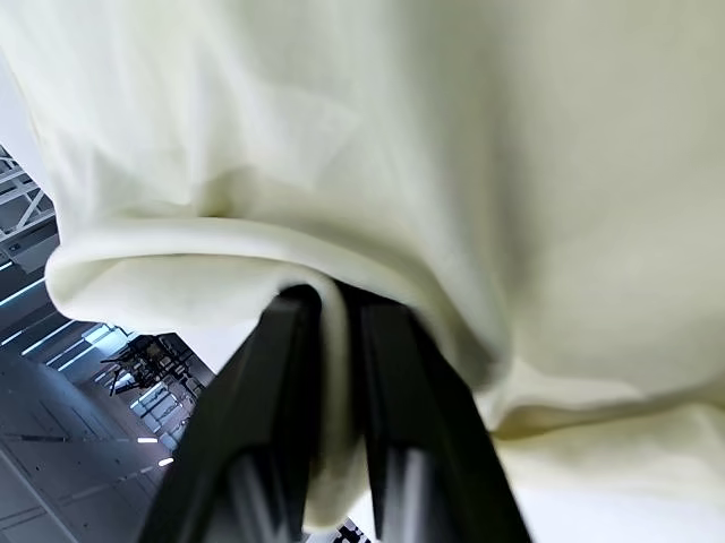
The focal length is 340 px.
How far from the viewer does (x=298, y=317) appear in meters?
0.068

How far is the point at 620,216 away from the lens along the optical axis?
0.065 metres

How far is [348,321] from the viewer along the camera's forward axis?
0.075 meters

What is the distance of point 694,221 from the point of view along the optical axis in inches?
2.41

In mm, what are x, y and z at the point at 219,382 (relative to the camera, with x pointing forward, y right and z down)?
(60, -25, 16)

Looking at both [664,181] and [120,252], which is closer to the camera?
[664,181]

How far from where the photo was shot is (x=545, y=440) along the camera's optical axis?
0.096 metres

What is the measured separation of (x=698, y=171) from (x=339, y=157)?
0.214ft

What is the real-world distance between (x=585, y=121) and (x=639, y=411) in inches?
2.94

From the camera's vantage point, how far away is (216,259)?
0.306 ft

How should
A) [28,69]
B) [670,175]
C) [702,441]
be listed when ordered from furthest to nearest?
1. [28,69]
2. [702,441]
3. [670,175]

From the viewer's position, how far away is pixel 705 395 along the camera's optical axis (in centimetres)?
7.8

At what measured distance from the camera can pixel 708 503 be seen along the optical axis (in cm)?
8.9

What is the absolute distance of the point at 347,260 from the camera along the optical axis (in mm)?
80

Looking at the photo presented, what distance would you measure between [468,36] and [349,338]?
0.191 feet

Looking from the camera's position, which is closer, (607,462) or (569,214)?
(569,214)

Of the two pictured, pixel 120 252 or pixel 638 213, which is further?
pixel 120 252

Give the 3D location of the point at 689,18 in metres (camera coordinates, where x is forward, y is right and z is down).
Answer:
(0.047, 0.047, -0.039)

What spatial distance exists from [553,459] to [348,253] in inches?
3.17

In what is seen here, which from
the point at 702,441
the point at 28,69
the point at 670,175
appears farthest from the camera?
the point at 28,69

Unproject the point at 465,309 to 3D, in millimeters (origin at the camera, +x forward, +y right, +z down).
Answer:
(80, 24, 5)

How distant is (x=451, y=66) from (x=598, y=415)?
92mm
